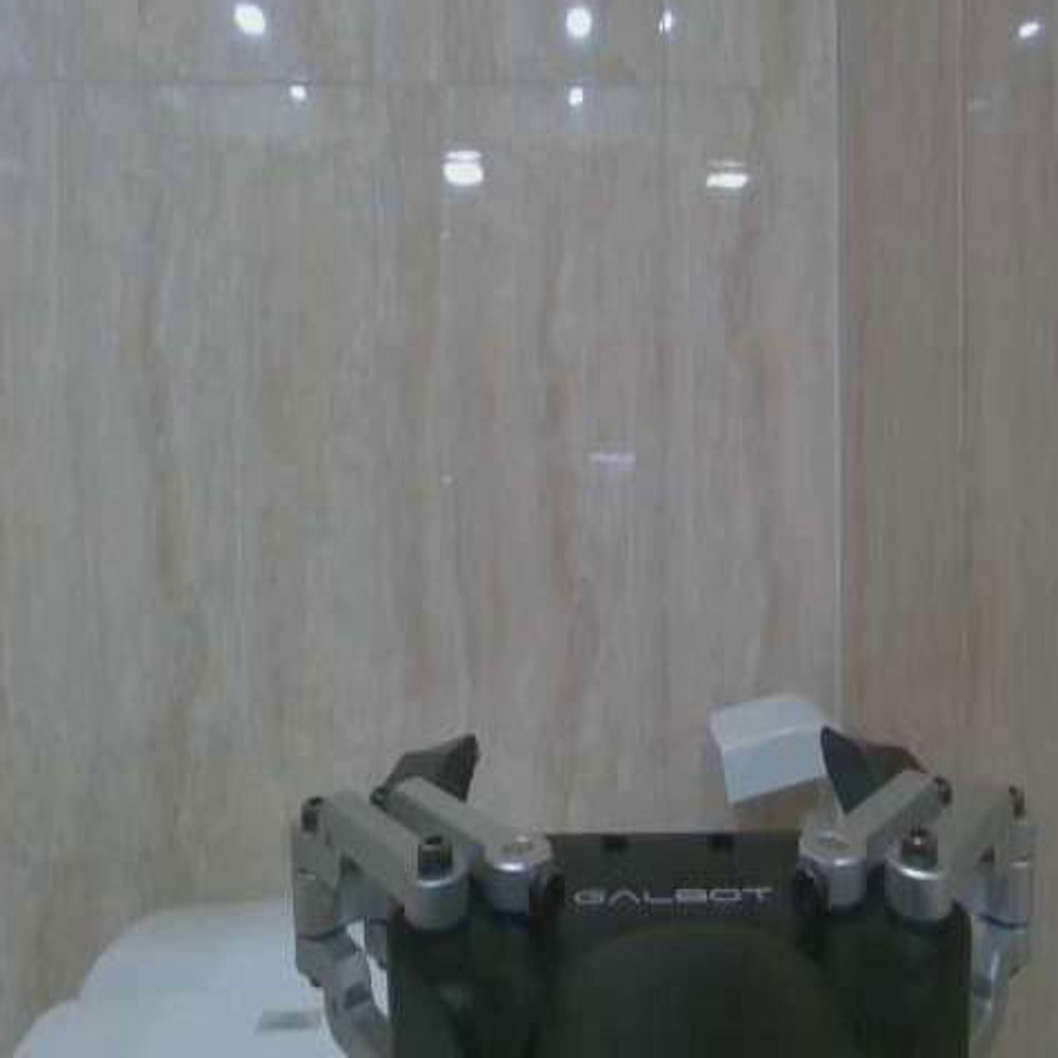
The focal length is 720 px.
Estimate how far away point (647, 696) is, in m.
0.764
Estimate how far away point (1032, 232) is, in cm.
44.7
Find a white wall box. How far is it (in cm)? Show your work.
Pixel: (770, 741)
Endpoints: (763, 699), (785, 790)
Size in pixels = sqrt((785 - 763)^2 + (790 - 699)^2) = 94 px
True size: about 8.3 cm
Depth = focal length * true size / size in pixels = 720 * 8.3 / 94 = 63.6 cm
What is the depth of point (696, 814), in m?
0.769
